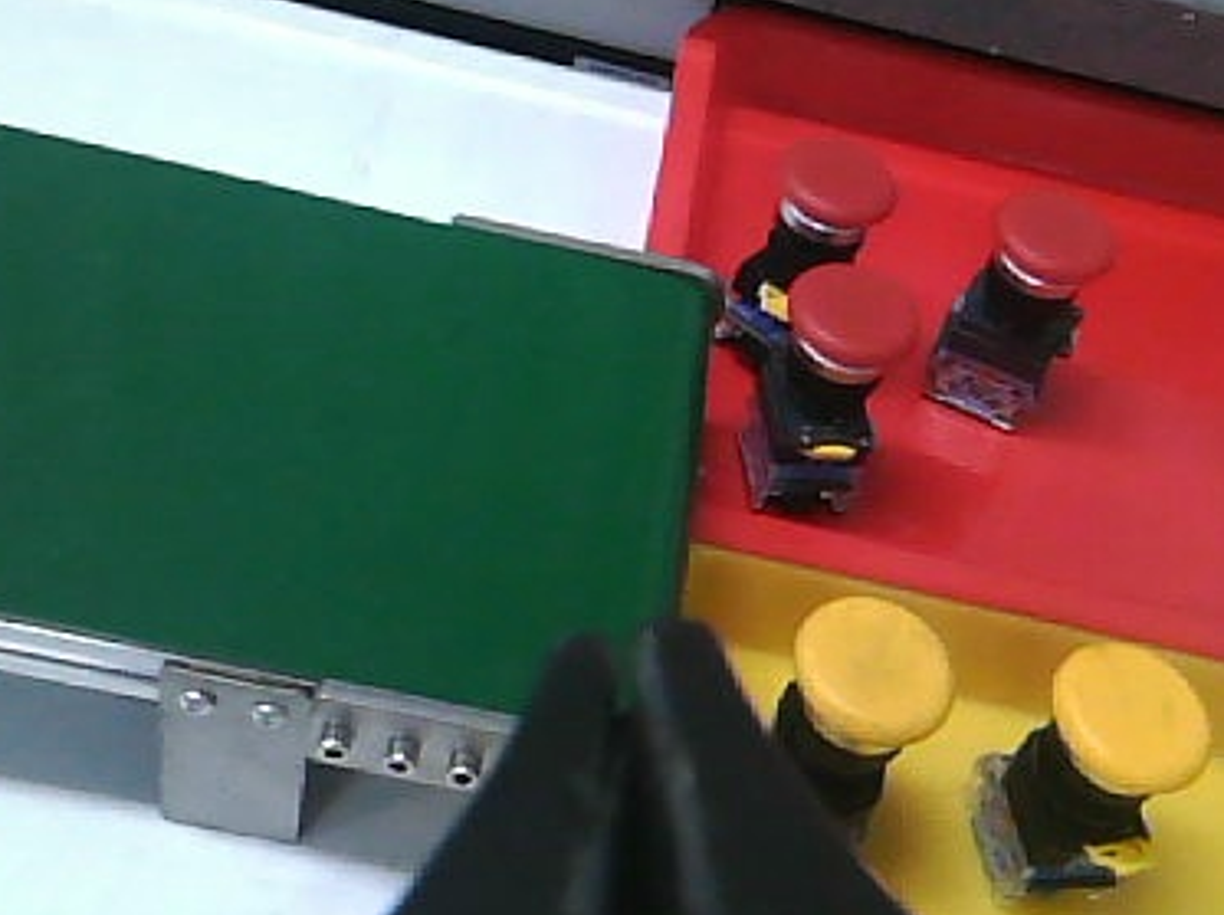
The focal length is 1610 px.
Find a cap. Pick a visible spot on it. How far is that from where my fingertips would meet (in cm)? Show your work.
Where the fingertips would meet: at (667, 759), depth: about 11.7 cm
Cap: at (874, 664), depth: about 37.2 cm
Ahead = object depth - fingertip depth = 37.2 - 11.7 = 25.5 cm
Right of the fingertips: about 5.4 cm
Down from the fingertips: about 4.8 cm
Straight-line distance = sqrt(ahead^2 + right^2 + down^2) = sqrt(25.5^2 + 5.4^2 + 4.8^2) = 26.5 cm
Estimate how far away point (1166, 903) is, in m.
0.428
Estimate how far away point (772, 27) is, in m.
0.601
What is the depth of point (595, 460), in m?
0.405
